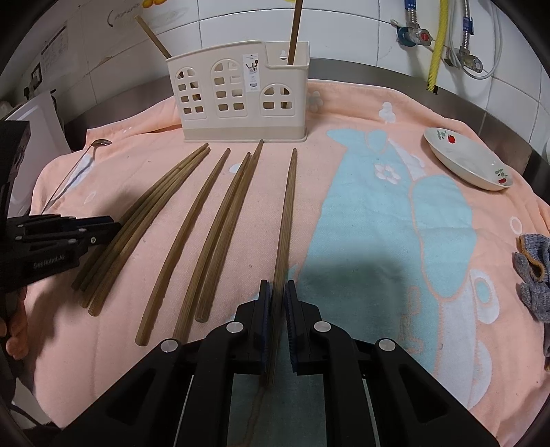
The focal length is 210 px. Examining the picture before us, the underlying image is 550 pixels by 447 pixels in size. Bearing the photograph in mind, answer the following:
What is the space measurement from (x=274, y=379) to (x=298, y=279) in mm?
64

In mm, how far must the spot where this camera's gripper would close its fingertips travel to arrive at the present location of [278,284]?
5

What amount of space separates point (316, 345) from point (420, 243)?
135mm

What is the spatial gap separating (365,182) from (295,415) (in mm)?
210

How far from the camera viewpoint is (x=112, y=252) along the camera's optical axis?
0.149 m

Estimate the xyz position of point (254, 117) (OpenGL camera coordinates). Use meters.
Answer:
(-0.026, 0.152, -0.246)

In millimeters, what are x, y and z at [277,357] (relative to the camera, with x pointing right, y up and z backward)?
(2, -67, -101)

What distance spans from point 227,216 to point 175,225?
0.156ft

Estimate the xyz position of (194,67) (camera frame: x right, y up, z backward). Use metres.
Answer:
(-0.103, 0.214, -0.195)

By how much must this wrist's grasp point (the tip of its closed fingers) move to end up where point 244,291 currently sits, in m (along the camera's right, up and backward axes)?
(-0.020, 0.000, 0.000)

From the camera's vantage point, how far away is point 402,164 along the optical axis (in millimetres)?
231

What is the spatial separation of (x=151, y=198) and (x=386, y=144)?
326 millimetres

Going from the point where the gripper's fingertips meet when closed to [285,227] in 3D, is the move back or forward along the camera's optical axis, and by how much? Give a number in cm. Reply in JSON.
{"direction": "forward", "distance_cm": 3.1}

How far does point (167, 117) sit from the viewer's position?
1.045 ft

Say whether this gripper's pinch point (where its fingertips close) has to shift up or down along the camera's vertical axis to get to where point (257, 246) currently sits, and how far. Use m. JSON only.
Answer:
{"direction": "up", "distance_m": 0.028}

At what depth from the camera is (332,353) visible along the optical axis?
60 millimetres

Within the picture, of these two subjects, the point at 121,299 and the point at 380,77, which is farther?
the point at 380,77

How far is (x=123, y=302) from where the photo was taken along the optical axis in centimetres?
12.1

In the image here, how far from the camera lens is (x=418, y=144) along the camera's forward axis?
10.79 inches

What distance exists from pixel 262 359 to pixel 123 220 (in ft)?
0.633

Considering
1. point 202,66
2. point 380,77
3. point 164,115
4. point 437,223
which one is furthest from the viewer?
point 164,115

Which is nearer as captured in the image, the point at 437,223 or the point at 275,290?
the point at 275,290

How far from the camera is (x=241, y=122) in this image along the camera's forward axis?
9.99 inches

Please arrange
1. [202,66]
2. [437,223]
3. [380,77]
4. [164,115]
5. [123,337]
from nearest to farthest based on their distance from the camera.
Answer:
[123,337] → [437,223] → [202,66] → [380,77] → [164,115]

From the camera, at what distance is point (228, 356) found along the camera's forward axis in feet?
0.198

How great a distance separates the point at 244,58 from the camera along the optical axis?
183 mm

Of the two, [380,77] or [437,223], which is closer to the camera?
[437,223]
